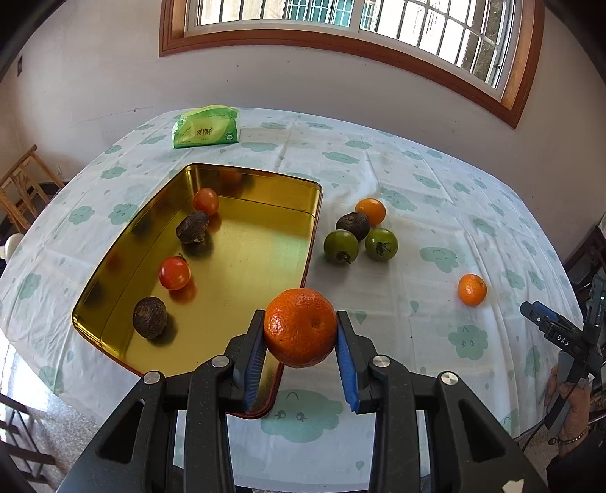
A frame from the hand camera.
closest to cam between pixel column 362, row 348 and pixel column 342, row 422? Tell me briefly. The closer one is pixel column 362, row 348.
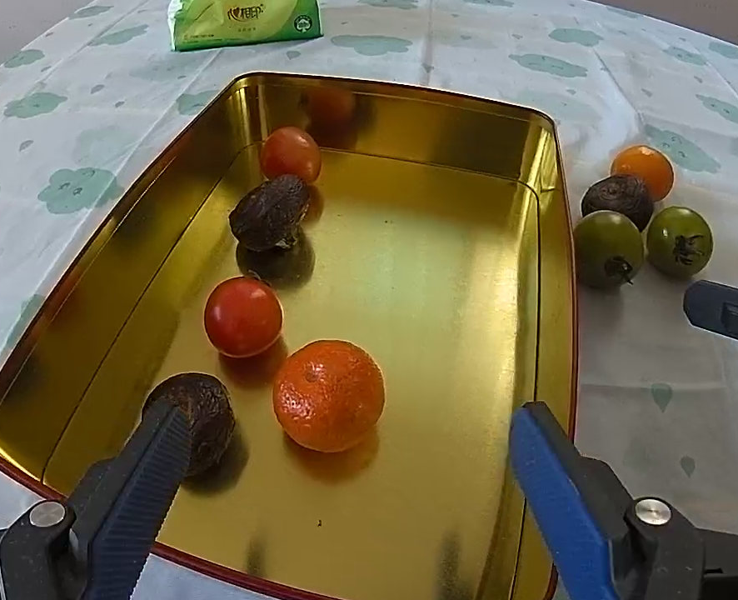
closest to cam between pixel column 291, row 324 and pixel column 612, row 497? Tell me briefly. The closer one is pixel column 612, row 497.
